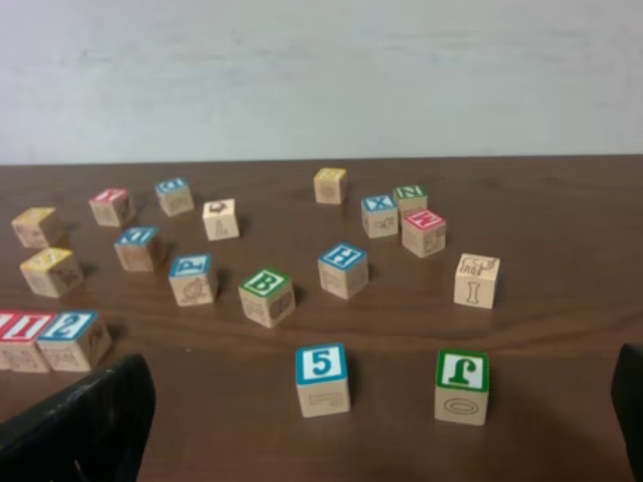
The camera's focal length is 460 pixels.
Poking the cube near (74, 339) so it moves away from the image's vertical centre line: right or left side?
right
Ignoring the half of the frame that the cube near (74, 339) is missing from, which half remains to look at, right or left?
left
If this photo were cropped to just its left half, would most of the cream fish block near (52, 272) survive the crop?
yes
